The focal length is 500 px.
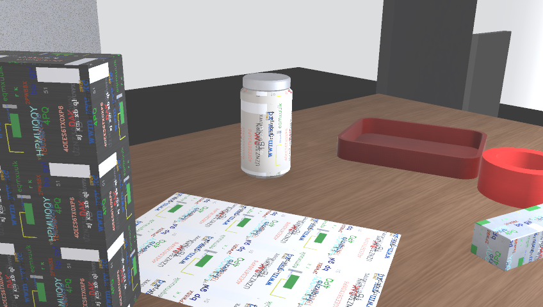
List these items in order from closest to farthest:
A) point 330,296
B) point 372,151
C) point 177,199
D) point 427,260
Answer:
1. point 330,296
2. point 427,260
3. point 177,199
4. point 372,151

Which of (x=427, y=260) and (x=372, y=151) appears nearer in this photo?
(x=427, y=260)

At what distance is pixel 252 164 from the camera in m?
0.721

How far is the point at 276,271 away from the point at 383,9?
2.097 m

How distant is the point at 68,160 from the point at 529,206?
554 mm

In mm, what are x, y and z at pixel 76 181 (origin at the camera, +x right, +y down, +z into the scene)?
(-141, 20, 362)

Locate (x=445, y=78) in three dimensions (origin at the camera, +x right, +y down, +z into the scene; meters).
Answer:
(0.967, -0.415, 2.791)

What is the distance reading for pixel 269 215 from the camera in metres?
0.614

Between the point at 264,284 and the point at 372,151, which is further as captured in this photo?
the point at 372,151

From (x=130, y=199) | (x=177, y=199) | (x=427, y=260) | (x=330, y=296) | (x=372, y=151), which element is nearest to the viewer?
(x=130, y=199)

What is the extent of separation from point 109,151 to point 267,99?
0.340 m

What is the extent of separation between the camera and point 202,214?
613mm

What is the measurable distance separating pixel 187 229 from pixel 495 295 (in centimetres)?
32.6

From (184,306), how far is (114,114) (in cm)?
17.9

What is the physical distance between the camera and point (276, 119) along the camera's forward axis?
697mm

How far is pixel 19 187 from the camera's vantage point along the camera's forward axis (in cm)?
36.9

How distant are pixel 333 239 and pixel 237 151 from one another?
0.330 meters

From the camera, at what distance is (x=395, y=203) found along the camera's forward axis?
654mm

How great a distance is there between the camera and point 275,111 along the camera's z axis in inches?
27.31

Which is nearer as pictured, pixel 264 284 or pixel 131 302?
pixel 131 302

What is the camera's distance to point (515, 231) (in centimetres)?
50.5

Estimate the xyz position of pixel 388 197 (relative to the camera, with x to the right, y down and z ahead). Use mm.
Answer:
(156, 59, 669)

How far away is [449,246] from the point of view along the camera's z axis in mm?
547
